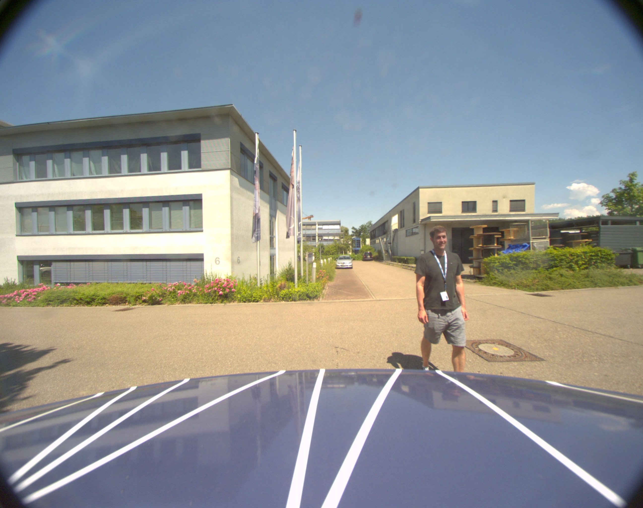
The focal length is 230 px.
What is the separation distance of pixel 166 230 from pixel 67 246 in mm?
6412

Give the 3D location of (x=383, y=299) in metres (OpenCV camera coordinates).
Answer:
(2.20, 1.57, 8.22)

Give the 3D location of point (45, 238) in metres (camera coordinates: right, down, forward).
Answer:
(-16.53, -1.04, 13.46)

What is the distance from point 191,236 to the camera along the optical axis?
12181mm

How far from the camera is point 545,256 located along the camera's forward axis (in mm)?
9804

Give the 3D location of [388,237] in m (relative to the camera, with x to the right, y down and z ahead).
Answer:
(11.44, -3.41, 39.41)

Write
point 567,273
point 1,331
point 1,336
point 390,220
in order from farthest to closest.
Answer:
point 390,220 → point 567,273 → point 1,331 → point 1,336

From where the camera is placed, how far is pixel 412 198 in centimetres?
2920

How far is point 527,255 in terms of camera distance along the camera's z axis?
9899 mm

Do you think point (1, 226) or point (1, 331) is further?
point (1, 226)

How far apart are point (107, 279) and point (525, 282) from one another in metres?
20.9

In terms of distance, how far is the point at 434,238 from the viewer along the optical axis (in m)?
26.4

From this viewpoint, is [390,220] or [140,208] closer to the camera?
[140,208]

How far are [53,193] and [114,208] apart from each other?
4.05 m

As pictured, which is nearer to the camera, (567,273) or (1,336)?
(1,336)

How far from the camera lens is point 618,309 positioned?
19.4ft

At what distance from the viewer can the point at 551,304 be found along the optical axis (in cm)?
674

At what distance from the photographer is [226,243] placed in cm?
1189

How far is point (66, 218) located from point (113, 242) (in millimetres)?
3555

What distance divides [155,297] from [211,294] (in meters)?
2.15

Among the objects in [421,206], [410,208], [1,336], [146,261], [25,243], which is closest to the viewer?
[1,336]

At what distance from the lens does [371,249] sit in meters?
54.5

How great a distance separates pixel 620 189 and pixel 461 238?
43.4 ft
